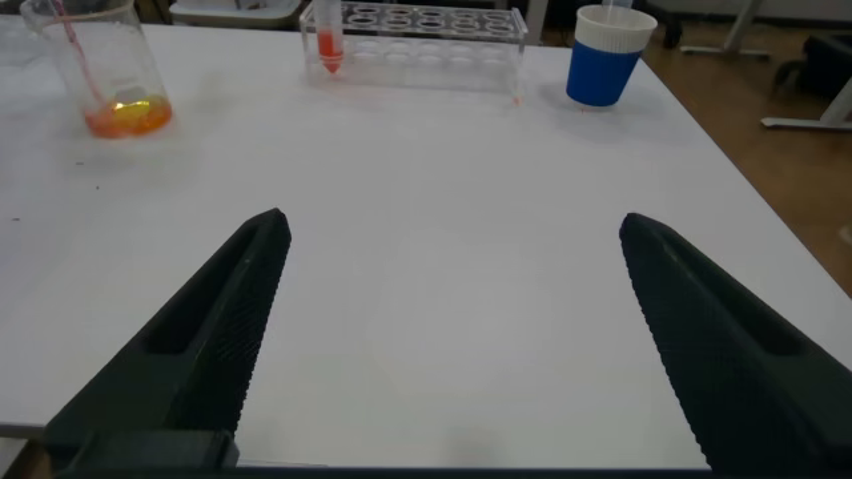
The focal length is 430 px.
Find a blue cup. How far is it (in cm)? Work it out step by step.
Position in the image: (614, 31)
Opposite edges: (573, 51), (636, 61)
Size in the image = √((636 − 573)² + (61 − 51)²) = 64 px
Physical size ≈ 6.4 cm
Depth = focal length × physical size ÷ size in the image = 430 × 6.4 ÷ 64 = 43.0 cm
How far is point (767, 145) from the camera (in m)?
1.884
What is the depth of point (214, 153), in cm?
39.3
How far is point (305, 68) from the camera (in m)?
0.537
